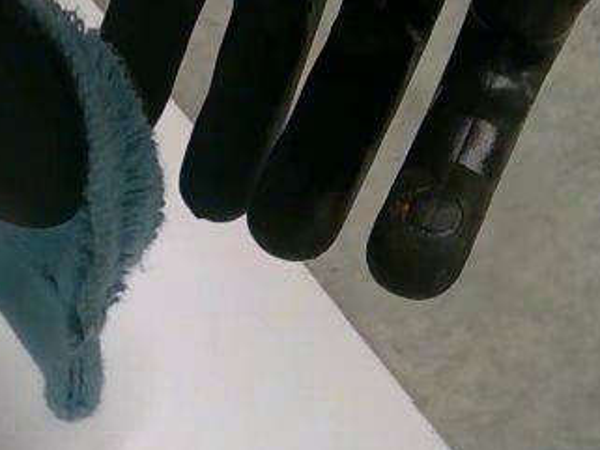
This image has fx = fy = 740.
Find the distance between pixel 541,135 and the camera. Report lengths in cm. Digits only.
62.6
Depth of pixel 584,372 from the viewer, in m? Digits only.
0.660
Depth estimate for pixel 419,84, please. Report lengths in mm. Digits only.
631
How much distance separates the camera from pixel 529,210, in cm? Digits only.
64.0
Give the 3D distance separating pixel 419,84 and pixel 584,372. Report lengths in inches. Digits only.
11.1
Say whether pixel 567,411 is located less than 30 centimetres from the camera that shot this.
no
